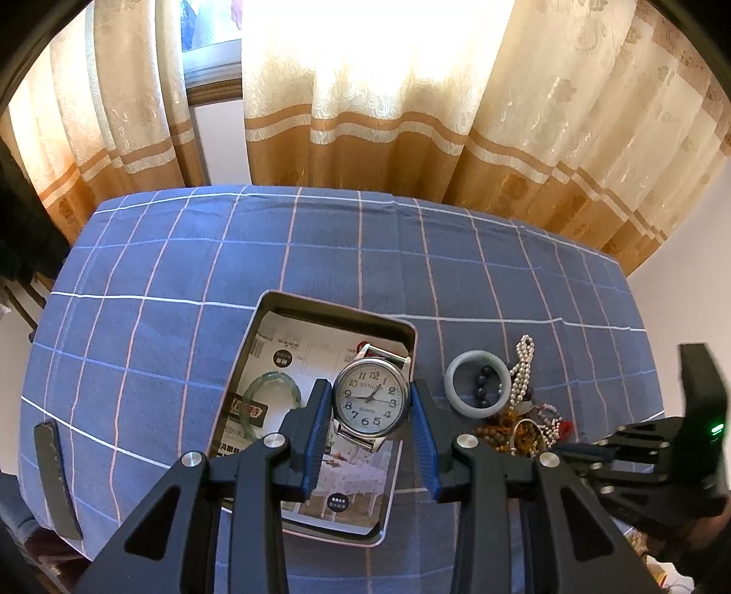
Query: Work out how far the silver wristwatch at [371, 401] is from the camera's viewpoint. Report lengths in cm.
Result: The depth is 11.2 centimeters.
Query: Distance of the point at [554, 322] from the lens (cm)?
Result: Roughly 34.0 centimeters.
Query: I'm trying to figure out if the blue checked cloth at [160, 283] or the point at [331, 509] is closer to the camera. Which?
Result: The point at [331, 509] is closer to the camera.
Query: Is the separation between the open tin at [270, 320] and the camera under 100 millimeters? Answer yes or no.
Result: No.
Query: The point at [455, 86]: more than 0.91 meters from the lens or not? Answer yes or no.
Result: No.
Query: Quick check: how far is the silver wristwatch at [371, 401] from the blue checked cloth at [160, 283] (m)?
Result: They're about 0.316 meters apart.
